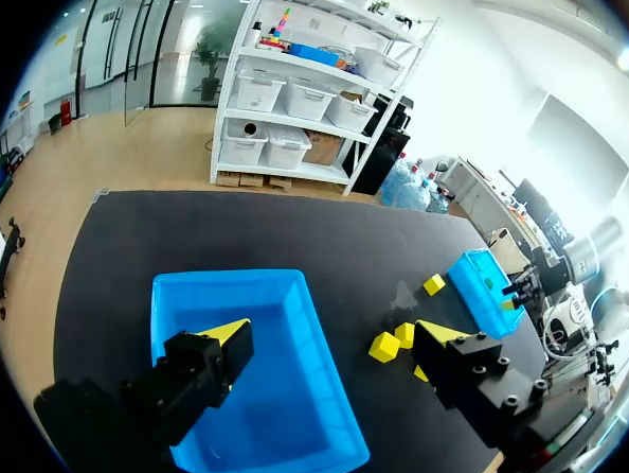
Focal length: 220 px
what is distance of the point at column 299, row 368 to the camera 23.7cm
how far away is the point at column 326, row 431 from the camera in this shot 18.4cm
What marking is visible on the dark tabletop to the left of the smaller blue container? An irregular grey patch
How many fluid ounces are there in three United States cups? There are 24 United States fluid ounces in three United States cups.
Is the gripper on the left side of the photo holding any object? No, the gripper on the left does not appear to be holding any object.
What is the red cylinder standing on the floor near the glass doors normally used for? It appears to be a fire extinguisher, which is normally used for putting out small fires.
